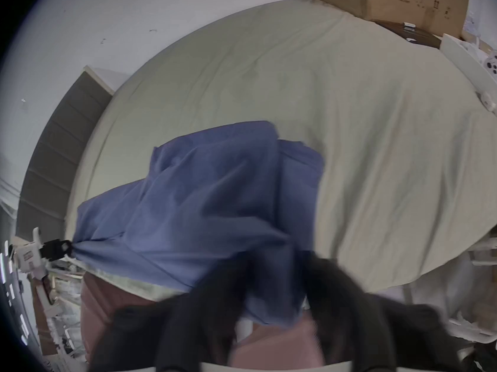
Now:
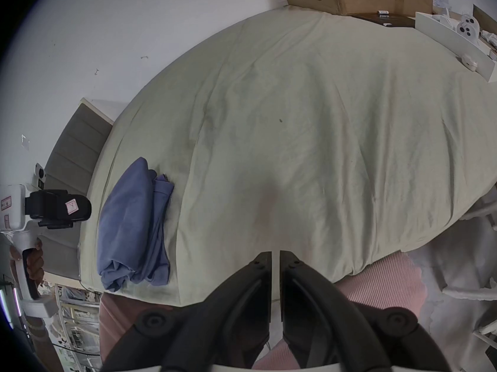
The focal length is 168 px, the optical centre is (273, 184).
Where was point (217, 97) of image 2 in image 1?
[212, 93]
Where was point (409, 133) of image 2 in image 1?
[402, 180]
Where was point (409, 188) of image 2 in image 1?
[382, 242]
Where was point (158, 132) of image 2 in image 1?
[151, 118]
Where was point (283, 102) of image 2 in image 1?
[276, 114]
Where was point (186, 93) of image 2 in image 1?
[184, 79]
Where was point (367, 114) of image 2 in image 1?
[362, 149]
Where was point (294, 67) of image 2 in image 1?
[298, 73]
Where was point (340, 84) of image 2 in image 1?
[342, 104]
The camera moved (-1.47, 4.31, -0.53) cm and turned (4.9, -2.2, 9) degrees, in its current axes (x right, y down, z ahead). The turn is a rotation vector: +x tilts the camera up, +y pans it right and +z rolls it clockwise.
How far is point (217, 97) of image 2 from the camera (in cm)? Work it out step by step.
Match in image 1: (212, 93)
Lens distortion: too large to triangulate
Estimated depth ≈ 27.9 cm
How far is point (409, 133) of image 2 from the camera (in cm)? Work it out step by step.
Match in image 1: (402, 180)
Lens distortion: too large to triangulate
Estimated depth ≈ 14.1 cm
